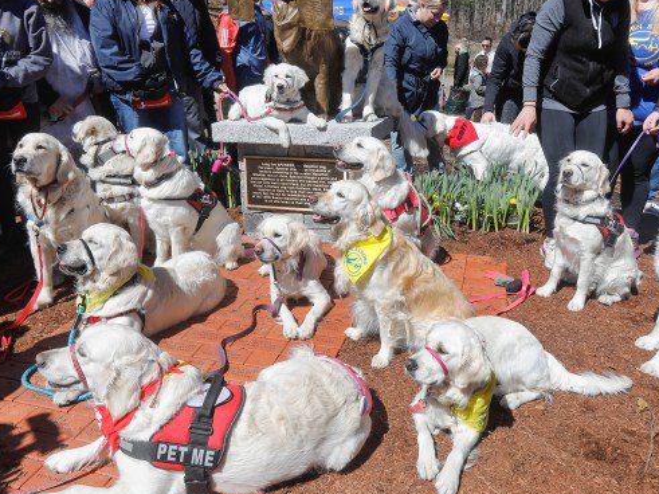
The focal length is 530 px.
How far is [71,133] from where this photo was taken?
5.49 metres

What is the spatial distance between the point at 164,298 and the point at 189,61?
3.02 meters

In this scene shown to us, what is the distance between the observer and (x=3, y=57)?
4.56 m

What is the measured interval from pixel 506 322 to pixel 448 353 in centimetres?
81

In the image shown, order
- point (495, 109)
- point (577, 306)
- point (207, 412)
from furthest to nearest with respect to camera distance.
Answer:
point (495, 109)
point (577, 306)
point (207, 412)

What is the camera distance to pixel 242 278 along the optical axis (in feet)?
16.2

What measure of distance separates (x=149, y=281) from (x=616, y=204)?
6421 mm

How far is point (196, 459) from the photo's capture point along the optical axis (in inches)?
91.1

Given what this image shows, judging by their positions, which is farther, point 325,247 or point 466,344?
point 325,247

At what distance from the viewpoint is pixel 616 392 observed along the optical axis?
3308 millimetres

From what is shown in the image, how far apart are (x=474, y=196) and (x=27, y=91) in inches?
177

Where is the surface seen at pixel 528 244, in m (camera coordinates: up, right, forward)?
(0.02, 2.15, 5.69)

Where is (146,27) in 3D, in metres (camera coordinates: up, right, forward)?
(2.13, -1.77, 5.15)

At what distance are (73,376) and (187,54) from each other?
4158 mm

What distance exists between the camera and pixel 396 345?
3.67 meters

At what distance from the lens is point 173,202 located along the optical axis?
15.4 feet

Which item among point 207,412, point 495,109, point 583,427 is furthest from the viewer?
point 495,109

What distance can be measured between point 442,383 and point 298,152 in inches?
136

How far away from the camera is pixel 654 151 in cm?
482

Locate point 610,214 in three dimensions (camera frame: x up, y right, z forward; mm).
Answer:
(268, 2282, 4236)

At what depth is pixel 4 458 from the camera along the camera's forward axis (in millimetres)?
2830

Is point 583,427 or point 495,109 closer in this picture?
point 583,427

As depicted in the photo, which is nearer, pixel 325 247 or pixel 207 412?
pixel 207 412
